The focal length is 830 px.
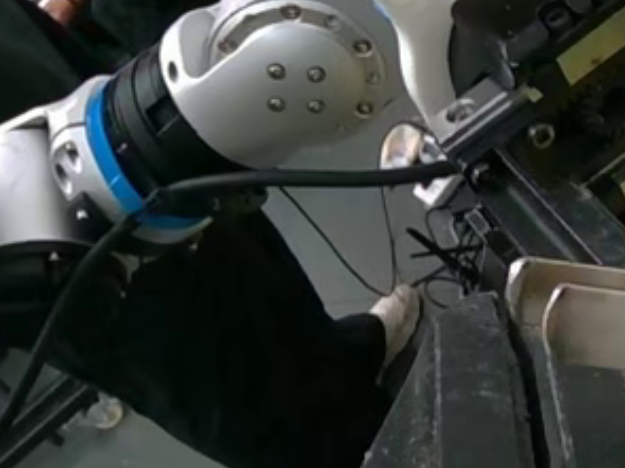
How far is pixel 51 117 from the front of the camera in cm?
30.4

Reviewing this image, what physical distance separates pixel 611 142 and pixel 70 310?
0.21 meters

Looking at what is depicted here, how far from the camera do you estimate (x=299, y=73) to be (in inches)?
9.59

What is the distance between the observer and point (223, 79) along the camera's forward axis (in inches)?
9.86

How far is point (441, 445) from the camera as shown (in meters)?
0.07

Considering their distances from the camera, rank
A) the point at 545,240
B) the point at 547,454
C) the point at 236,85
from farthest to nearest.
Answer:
the point at 236,85, the point at 545,240, the point at 547,454

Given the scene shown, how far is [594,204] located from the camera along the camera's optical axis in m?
0.14

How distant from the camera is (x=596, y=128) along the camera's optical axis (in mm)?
159

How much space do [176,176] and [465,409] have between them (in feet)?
0.74

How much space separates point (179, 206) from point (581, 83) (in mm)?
167

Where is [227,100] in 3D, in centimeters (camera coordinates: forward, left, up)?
(25.5, 2.5, 4.0)

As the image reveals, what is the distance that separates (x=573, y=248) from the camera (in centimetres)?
13.1

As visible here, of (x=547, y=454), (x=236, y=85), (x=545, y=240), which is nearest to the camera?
(x=547, y=454)

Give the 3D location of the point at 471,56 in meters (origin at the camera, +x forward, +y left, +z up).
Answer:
(0.163, -0.032, 0.036)

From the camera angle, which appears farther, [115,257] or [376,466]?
[115,257]

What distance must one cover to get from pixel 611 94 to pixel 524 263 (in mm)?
96

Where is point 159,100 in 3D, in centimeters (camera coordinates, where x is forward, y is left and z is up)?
(27.0, 4.8, 4.2)

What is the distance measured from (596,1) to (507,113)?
0.03 metres

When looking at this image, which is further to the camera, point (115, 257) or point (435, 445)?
point (115, 257)

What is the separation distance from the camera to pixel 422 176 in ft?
0.53

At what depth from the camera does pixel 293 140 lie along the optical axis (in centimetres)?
26.6
